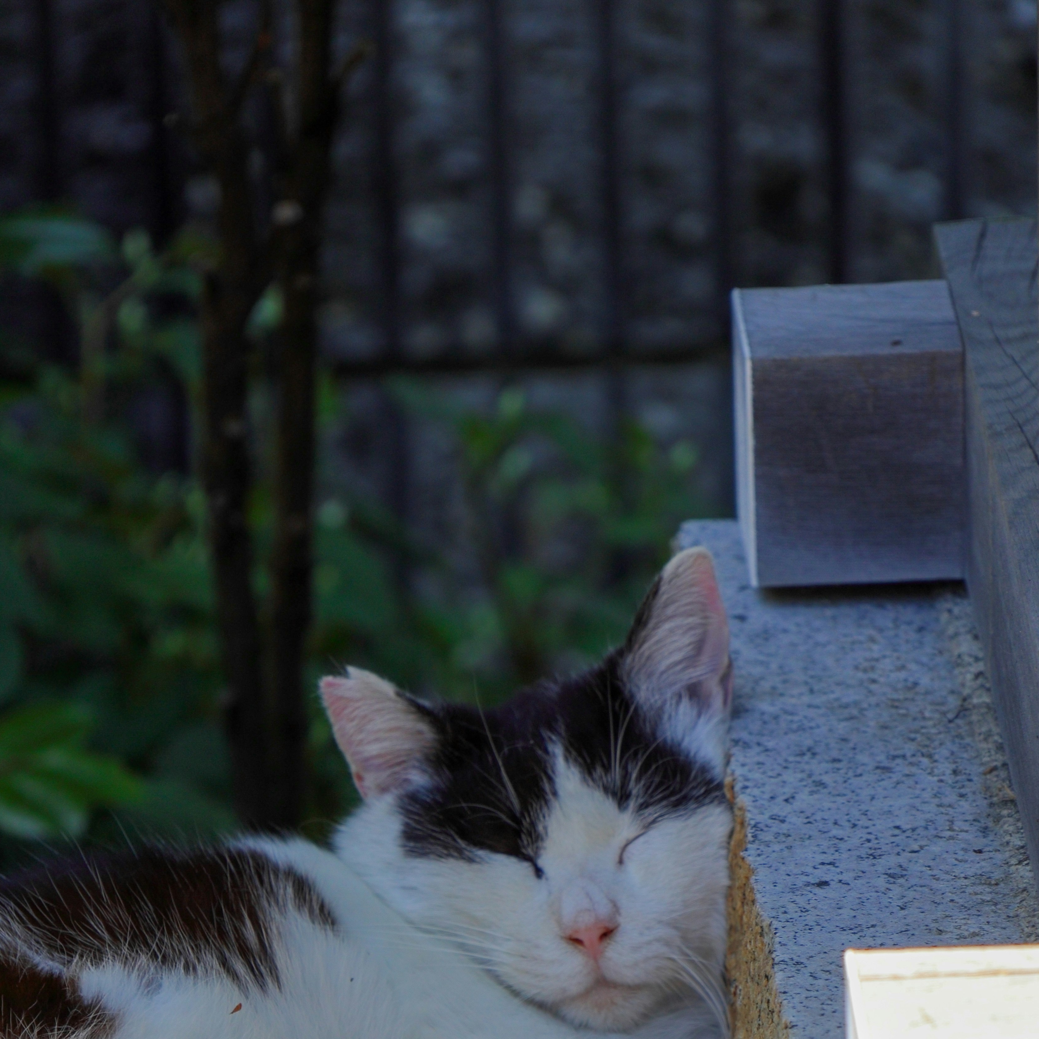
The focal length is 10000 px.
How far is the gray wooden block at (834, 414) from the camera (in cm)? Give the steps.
Edge pixels: (854, 284), (852, 585)
Actual size ≈ 10.8 cm
Size in the image = √((854 - 852)² + (585 - 284)²) = 301 px
Distance = focal length · actual size / size in the image = 10000 · 10.8 / 301 = 358.8 cm
